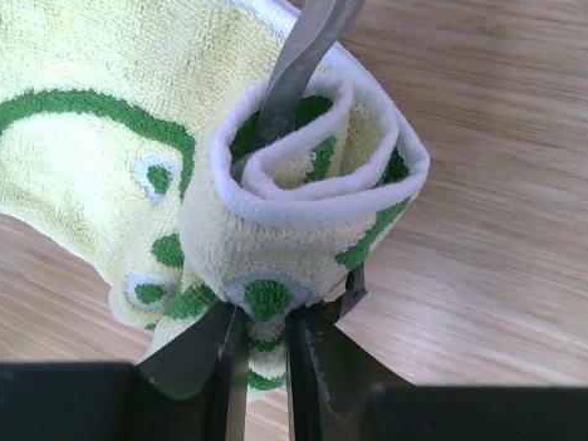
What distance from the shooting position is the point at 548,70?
0.11 metres

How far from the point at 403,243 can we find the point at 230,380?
81 mm

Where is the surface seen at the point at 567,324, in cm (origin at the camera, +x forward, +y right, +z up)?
(13.8, 7.6, -2.9)

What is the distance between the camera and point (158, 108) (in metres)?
0.14

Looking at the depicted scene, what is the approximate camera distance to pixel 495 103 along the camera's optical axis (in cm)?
11.5

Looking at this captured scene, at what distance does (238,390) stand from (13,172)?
130 millimetres

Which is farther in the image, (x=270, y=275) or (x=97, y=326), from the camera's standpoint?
(x=97, y=326)

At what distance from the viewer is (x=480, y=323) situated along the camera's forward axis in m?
0.15

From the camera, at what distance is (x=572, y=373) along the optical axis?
146mm

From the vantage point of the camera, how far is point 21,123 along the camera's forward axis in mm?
160

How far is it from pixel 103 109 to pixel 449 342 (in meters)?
0.13

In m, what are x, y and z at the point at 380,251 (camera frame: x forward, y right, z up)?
(0.152, 0.026, -0.010)

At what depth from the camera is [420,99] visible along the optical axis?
12.2 cm

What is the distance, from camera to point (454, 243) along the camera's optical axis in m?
0.14

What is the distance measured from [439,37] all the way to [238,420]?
0.09 metres

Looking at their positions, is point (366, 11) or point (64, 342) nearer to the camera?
point (366, 11)

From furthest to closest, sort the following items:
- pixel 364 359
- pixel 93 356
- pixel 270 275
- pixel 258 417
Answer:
1. pixel 93 356
2. pixel 258 417
3. pixel 270 275
4. pixel 364 359
